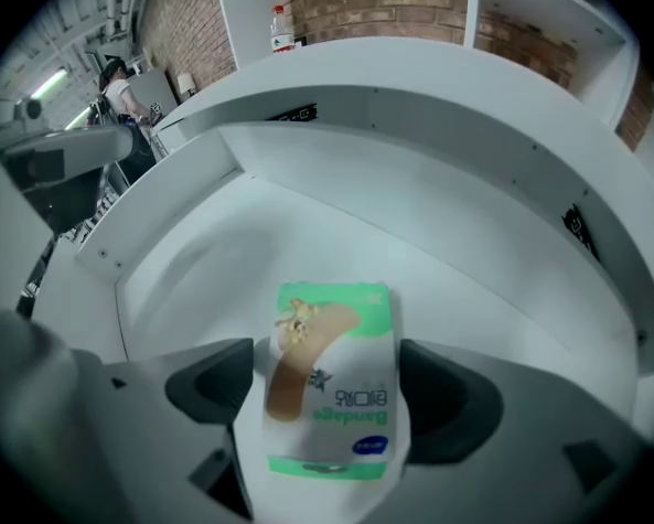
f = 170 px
From the camera's point of view, which is nearer: the open white desk drawer at (296, 231) or point (438, 341)? point (438, 341)
Does point (255, 159) appear deeper in the image than point (400, 232)? yes
At what distance from the camera does point (237, 278) appear? 137 mm
the camera and point (180, 201) less than 100 mm apart? no
quick check: point (237, 343) or point (460, 329) closer to cam? point (237, 343)
In three-dimensional space, how far apart are point (255, 159) and the open white desk drawer at (296, 231)? 131 mm
